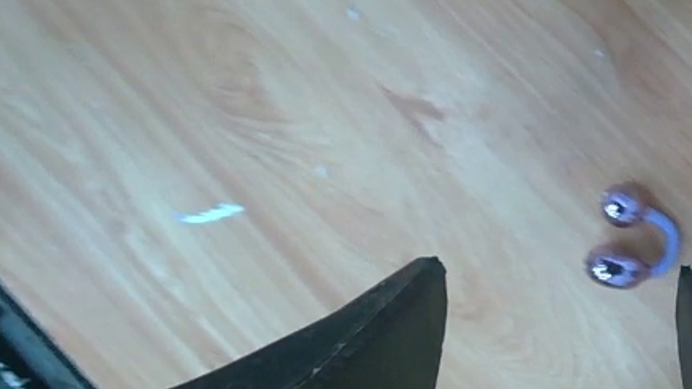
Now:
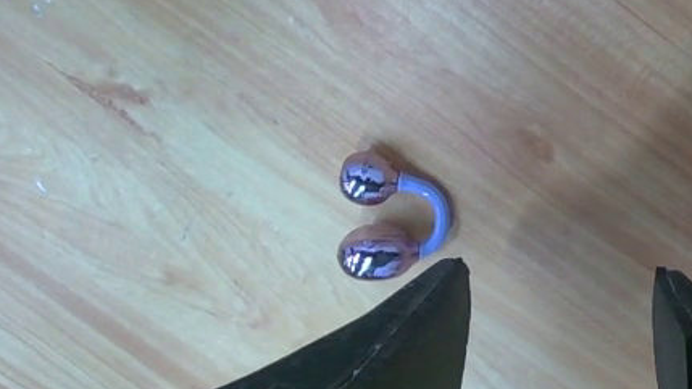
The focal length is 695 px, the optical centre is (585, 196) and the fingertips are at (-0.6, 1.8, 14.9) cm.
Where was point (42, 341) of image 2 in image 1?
[263, 301]
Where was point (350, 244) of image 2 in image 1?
[598, 256]
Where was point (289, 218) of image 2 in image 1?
[532, 230]
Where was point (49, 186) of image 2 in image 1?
[329, 172]
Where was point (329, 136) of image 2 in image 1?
[591, 168]
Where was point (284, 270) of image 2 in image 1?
[513, 273]
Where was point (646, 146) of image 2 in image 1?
out of view
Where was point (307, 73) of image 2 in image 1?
[589, 117]
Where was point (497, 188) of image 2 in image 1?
out of view
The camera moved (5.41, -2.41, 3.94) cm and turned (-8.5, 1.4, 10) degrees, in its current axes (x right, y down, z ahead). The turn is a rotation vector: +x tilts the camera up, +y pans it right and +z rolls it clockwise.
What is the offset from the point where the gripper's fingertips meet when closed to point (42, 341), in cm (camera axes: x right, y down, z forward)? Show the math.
In image 1: (263, 301)
Lens distortion: small
With the camera's turn undone = (263, 301) rotated by (8.5, -1.4, -10) degrees = (262, 253)
Disparity in x = 262 − 42 = 220 px
Pixels from centre = 262 − 585 = -323 px
Depth = (focal length × move right − pixels from centre × move ahead) ÷ disparity = (695 × 5.41 − (-323) × 3.94) ÷ 220 = (3759.95 − (-1272.62)) ÷ 220 = 5032.57 ÷ 220 = 22.9 cm
Right of the camera ≈ -18.1 cm
Down from the camera ≈ 4.9 cm
Offset = (right, down, depth) − fingertips = (-18.1, 4.9, 22.9) − (-0.6, 1.8, 14.9) = (-17.5, 3.1, 8.0) cm
Is that point where the fingertips would close? no
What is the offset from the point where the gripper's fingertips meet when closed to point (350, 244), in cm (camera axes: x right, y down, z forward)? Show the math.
In image 1: (598, 256)
Lens distortion: small
With the camera's turn undone = (598, 256) rotated by (8.5, -1.4, -10) degrees = (582, 152)
Disparity in x = 582 − 350 = 232 px
Pixels from centre = 582 − 585 = -3 px
Depth = (focal length × move right − pixels from centre × move ahead) ÷ disparity = (695 × 5.41 − (-3) × 3.94) ÷ 232 = (3759.95 − (-11.82)) ÷ 232 = 3771.77 ÷ 232 = 16.3 cm
Right of the camera = (x − centre x) × depth ÷ focal length = (350 − 585) × 16.3 ÷ 695 = -5.5 cm
Down from the camera = (y − centre y) × depth ÷ focal length = (244 − 196) × 16.3 ÷ 695 = 1.1 cm
Offset = (right, down, depth) − fingertips = (-5.5, 1.1, 16.3) − (-0.6, 1.8, 14.9) = (-4.9, -0.7, 1.4) cm
Is that point where the fingertips would close? maybe
